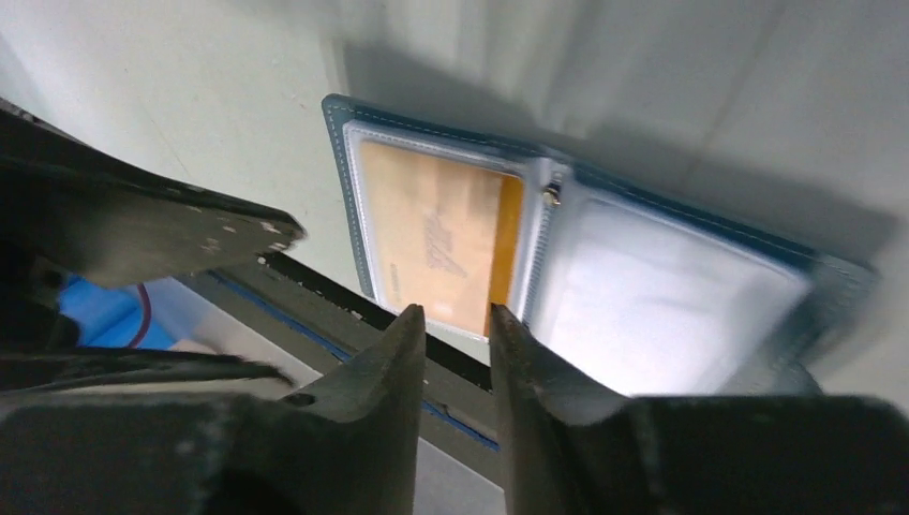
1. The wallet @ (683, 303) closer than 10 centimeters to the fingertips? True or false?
true
